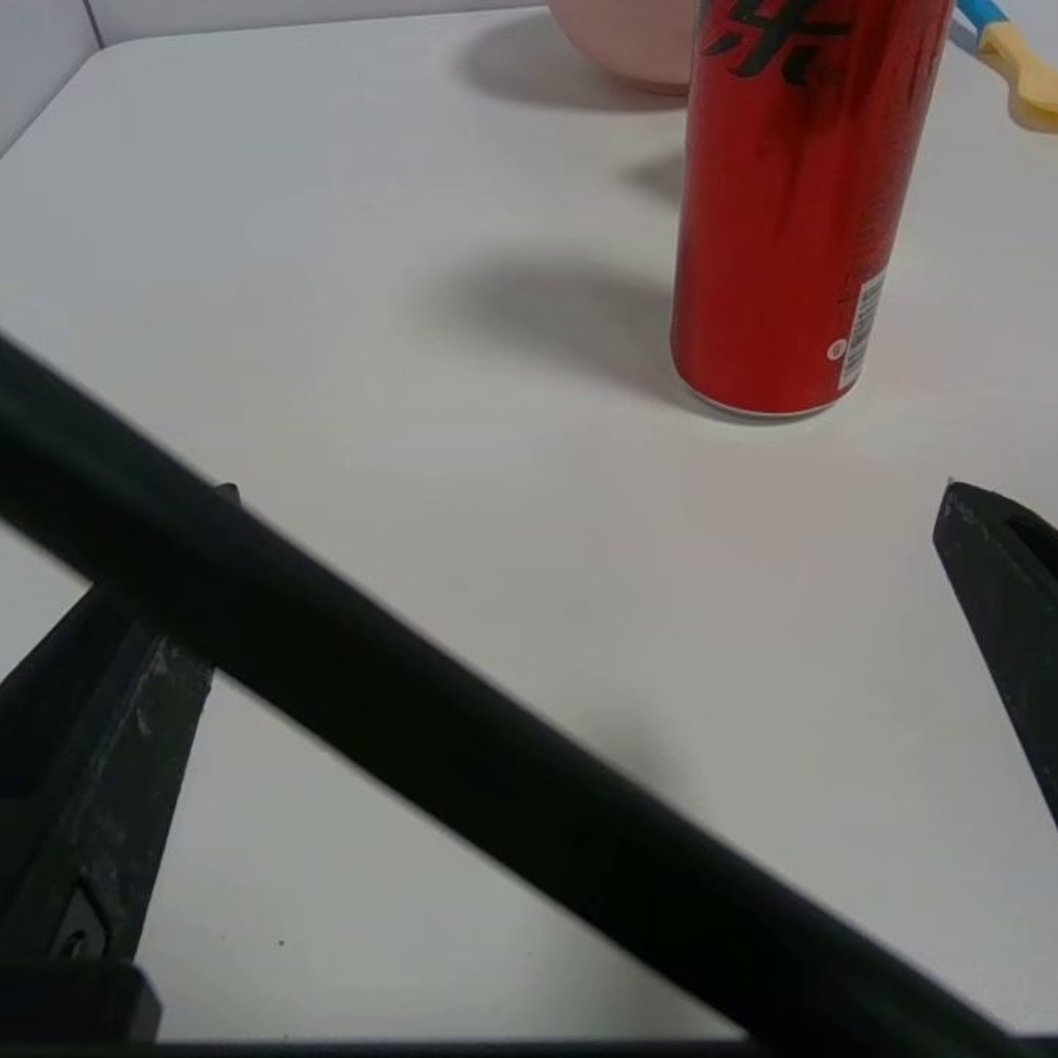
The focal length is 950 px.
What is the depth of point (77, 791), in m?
0.074
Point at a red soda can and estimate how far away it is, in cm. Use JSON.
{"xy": [813, 68], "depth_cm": 20.6}
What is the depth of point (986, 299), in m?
0.307
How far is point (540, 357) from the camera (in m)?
0.302
